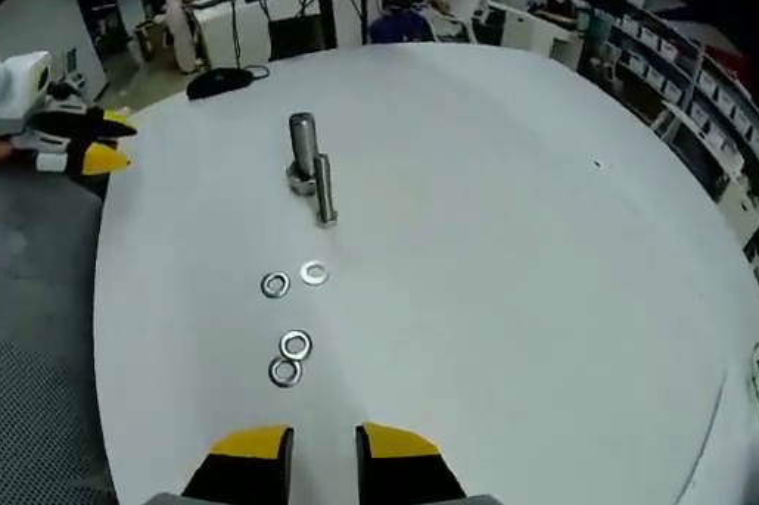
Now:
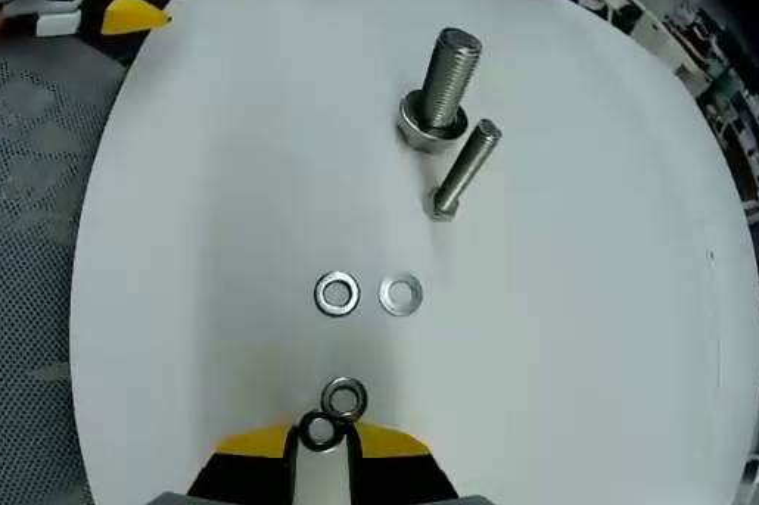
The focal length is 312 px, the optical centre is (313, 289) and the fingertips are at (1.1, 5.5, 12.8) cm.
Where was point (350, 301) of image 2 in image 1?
[284, 285]
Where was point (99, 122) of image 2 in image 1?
[88, 245]
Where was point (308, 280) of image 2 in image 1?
[256, 283]
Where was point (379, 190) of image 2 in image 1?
[286, 223]
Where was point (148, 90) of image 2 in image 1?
[124, 213]
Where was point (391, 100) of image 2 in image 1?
[281, 171]
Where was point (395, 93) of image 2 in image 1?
[283, 166]
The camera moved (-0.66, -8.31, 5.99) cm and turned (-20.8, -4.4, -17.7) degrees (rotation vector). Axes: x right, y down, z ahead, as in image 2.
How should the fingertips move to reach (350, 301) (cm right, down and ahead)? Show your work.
In image 1: (284, 285)
Lens distortion: small
Corrected for the turn = (284, 285) rotated by (20.8, 4.4, 17.7) degrees = (328, 162)
Shift in y = 162 − 301 = -139 px
Pixels from centre = 162 − 289 = -127 px
Depth = (focal length × move down − pixels from centre × move ahead) / shift = (312 × (-8.31) − (-127) × 5.99) / (-139) = (-2592.72 − (-760.73)) / (-139) = -1831.99 / (-139) = 13.2 cm
Right of the camera = (x − centre x) × depth / focal length = (350 − 313) × 13.2 / 312 = 1.6 cm
Down from the camera = (y − centre y) × depth / focal length = (301 − 289) × 13.2 / 312 = 0.5 cm
Offset = (right, down, depth) − fingertips = (1.6, 0.5, 13.2) − (1.1, 5.5, 12.8) = (0.5, -5.0, 0.4) cm
Between the fingers? no
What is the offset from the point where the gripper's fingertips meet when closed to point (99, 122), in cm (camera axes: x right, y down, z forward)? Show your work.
In image 1: (88, 245)
Lens distortion: too large to triangulate
Estimated depth ≈ 17.9 cm
Right of the camera ≈ -17.2 cm
Down from the camera ≈ -13.5 cm
Offset = (right, down, depth) − fingertips = (-17.2, -13.5, 17.9) − (1.1, 5.5, 12.8) = (-18.3, -19.0, 5.1) cm
Between the fingers? no
